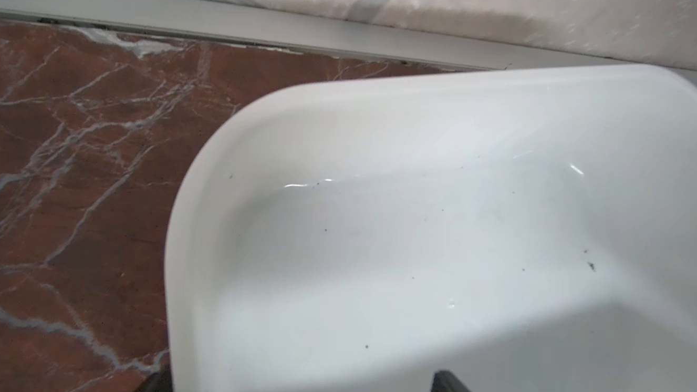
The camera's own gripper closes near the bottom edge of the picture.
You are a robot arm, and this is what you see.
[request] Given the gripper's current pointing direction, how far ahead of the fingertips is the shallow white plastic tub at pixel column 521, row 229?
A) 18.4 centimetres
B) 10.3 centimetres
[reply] B) 10.3 centimetres
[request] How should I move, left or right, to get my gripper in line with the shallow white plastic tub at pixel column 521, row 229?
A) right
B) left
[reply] A) right
